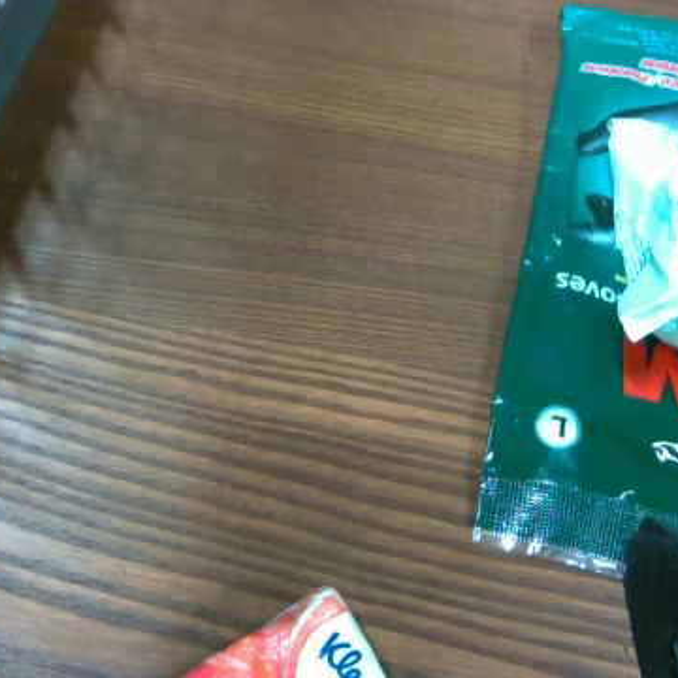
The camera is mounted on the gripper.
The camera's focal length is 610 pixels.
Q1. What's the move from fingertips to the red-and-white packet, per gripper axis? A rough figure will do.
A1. 0 cm right, 8 cm down and 5 cm forward from the fingertips.

